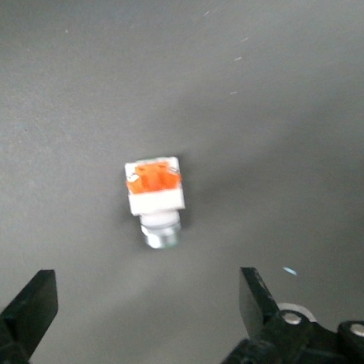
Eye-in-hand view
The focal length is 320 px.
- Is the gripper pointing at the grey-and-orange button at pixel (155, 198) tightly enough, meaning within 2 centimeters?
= no
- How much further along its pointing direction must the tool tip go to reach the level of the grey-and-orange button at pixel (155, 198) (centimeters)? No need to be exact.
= 6
